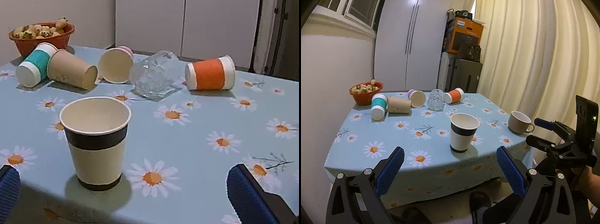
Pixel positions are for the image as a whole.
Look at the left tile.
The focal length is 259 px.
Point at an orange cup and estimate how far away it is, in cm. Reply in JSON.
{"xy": [210, 73], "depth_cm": 48.4}
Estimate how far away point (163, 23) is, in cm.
174.7
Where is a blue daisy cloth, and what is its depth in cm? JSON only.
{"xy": [208, 129], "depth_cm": 39.7}
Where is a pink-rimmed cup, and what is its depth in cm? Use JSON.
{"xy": [116, 64], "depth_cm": 53.1}
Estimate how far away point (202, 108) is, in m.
0.456
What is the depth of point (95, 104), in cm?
29.4
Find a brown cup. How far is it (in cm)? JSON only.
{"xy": [71, 74], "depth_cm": 49.9}
